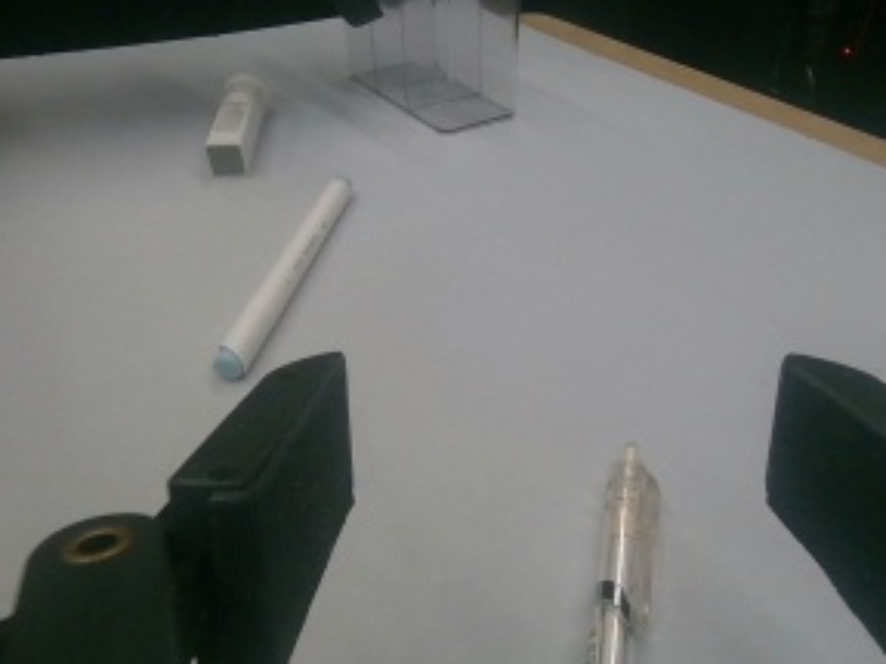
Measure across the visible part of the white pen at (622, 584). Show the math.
Real span ≈ 1.5 cm
Edges: (598, 582), (651, 588)
Span in the image = √((651 - 598)² + (588 - 582)²) = 53 px
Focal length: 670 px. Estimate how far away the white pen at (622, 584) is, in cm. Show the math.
Distance from the camera = focal length × real span / span in the image = 670 × 1.5 / 53 = 19.0 cm
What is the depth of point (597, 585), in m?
0.185
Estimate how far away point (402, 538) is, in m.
0.196
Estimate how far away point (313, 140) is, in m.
0.404
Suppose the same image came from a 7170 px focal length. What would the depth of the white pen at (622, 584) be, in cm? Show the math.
Distance from the camera = focal length × real span / span in the image = 7170 × 1.5 / 53 = 202.9 cm
